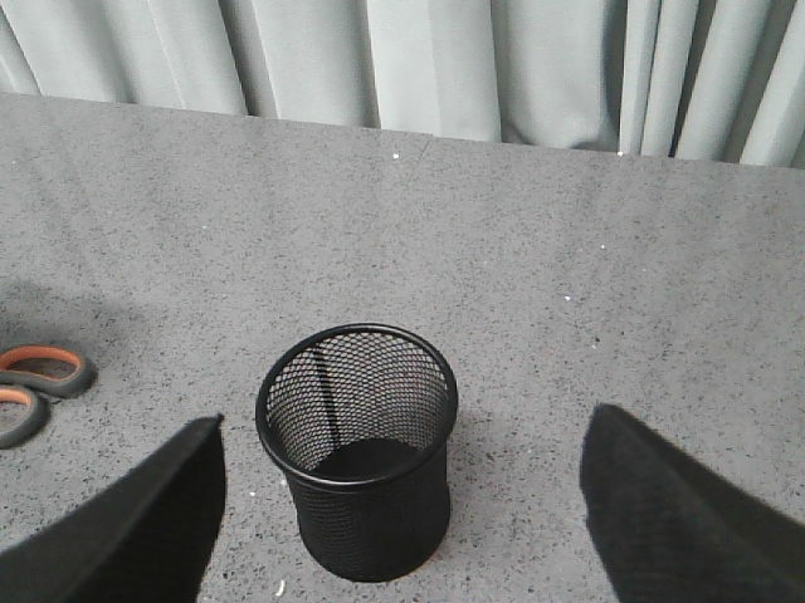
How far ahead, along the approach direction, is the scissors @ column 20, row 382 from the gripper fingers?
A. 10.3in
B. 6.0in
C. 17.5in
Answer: A. 10.3in
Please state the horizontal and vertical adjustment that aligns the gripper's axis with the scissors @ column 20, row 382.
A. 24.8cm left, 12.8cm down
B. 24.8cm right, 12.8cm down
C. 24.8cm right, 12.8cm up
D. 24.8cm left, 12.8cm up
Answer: A. 24.8cm left, 12.8cm down
